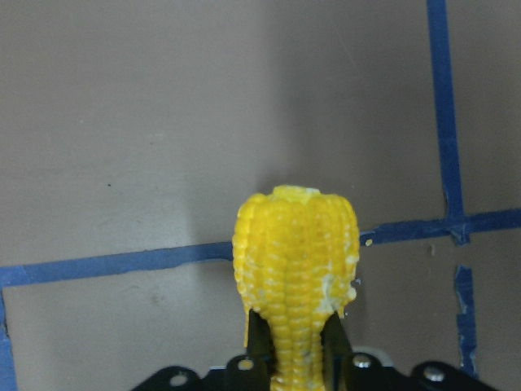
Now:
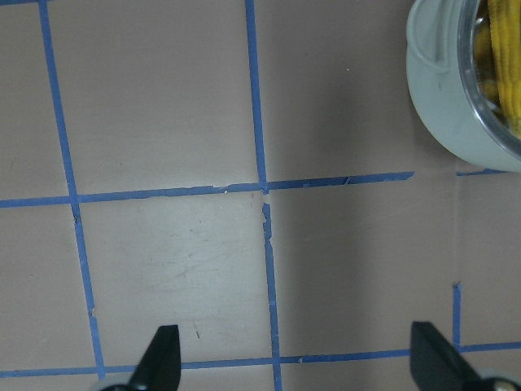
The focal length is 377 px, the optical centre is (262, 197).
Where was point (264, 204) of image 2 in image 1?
[460, 270]
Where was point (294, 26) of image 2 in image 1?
out of view
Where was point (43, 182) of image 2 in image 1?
out of view
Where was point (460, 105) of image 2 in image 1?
out of view
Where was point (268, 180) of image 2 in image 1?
[467, 210]
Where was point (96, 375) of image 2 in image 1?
out of view
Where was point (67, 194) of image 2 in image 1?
out of view
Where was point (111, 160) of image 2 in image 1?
[86, 175]
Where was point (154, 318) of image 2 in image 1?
out of view
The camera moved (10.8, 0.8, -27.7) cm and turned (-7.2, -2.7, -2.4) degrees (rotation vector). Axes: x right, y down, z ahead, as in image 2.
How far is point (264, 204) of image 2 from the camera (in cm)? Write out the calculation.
Match in image 1: (460, 270)
Lens distortion: small
Corrected for the turn = (460, 270) rotated by (7.2, 2.7, 2.4) degrees = (477, 232)
Shift in x = 477 − 264 = 213 px
Pixels from centre = 477 − 262 = 215 px
Depth = (focal length × move right − pixels from centre × move ahead) ÷ shift = (377 × 10.8 − 215 × (-27.7)) ÷ 213 = (4071.6 − (-5955.5)) ÷ 213 = 10027.1 ÷ 213 = 47.1 cm
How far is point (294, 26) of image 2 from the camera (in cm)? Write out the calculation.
Match in image 1: out of view, so can't triangulate
Estimated depth ≈ 43.3 cm
